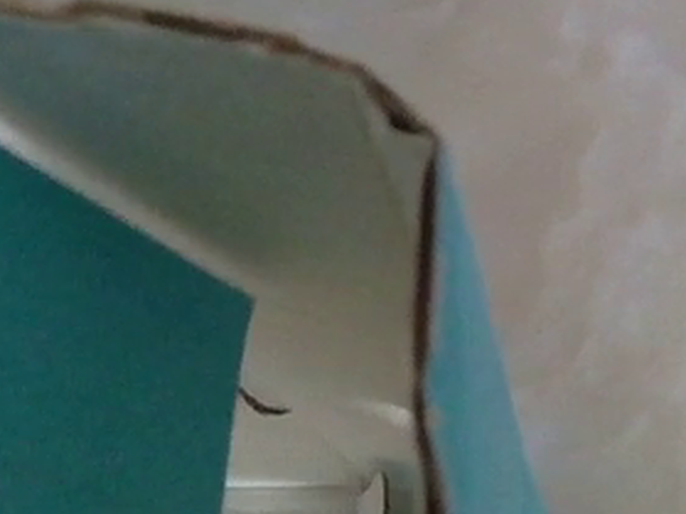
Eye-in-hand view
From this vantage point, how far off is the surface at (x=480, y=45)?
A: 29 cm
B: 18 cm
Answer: B
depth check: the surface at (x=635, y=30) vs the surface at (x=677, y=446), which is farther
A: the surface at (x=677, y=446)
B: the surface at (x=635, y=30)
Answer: B
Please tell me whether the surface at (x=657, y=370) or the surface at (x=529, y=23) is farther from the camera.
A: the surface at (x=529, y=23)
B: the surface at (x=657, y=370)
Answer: A
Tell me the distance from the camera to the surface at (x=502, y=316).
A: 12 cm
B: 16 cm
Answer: B
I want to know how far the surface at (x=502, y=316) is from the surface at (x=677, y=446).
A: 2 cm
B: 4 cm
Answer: B
